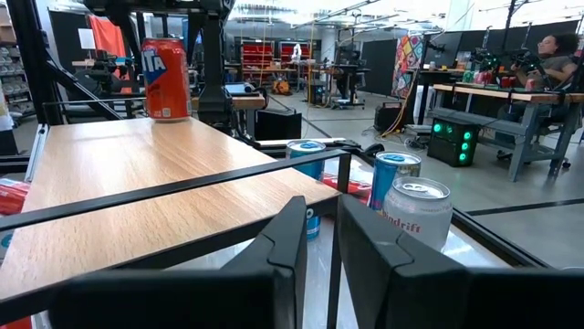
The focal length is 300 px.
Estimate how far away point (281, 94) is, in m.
5.084
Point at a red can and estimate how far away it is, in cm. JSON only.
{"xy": [164, 78], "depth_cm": 45.0}
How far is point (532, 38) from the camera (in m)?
2.896
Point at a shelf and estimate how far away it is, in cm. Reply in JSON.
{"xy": [137, 183], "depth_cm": 22.0}
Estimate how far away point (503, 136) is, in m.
3.615
